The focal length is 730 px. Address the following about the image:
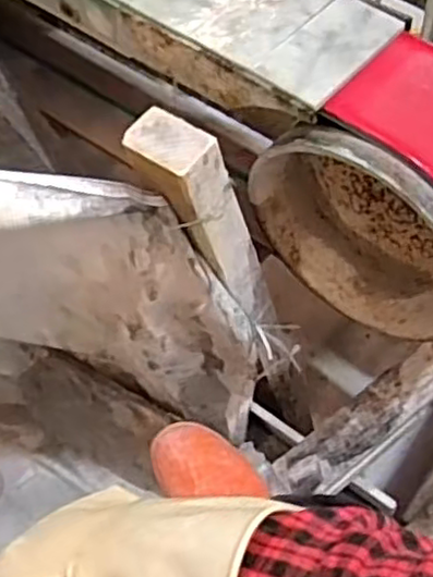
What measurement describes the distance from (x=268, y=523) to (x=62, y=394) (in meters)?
0.846

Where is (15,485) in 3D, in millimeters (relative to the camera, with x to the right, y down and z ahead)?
(-314, 313, 1283)

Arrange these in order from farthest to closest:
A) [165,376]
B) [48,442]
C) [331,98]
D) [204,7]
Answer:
1. [48,442]
2. [165,376]
3. [204,7]
4. [331,98]

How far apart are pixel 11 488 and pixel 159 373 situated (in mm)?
473

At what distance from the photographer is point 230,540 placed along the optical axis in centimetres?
38.3

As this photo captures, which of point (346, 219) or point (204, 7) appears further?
point (346, 219)

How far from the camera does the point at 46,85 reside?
109.3 cm

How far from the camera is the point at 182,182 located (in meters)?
0.640

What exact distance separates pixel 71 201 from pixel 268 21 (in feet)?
0.849

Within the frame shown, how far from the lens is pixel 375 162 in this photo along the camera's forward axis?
2.010ft

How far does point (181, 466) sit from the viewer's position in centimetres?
83.6

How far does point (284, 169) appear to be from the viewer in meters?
0.810

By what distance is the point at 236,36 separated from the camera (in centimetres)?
68.6

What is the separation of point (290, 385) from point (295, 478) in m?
0.215

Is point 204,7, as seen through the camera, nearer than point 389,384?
Yes

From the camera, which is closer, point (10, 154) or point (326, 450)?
point (326, 450)

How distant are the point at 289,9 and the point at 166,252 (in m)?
0.276

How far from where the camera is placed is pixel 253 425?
1.054 meters

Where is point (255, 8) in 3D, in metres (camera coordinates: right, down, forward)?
(0.039, -0.279, 0.707)

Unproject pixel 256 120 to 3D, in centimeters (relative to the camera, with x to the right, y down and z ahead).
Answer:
(6.0, -24.6, 105.0)

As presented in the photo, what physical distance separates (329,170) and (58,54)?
1.679 feet

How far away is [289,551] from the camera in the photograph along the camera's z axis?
14.81 inches

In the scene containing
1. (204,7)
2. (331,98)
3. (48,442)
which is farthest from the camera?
(48,442)
